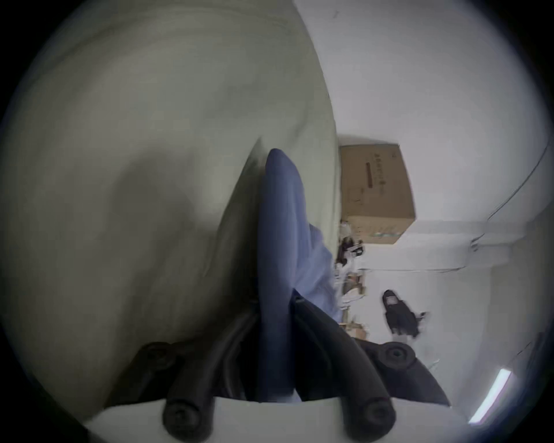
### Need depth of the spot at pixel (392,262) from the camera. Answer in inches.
108.3 in.

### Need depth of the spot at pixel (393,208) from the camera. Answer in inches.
31.6 in.

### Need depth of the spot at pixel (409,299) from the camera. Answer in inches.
89.1 in.

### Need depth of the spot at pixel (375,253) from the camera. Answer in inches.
114.8 in.

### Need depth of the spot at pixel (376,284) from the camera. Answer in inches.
105.4 in.

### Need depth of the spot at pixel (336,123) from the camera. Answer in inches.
36.6 in.

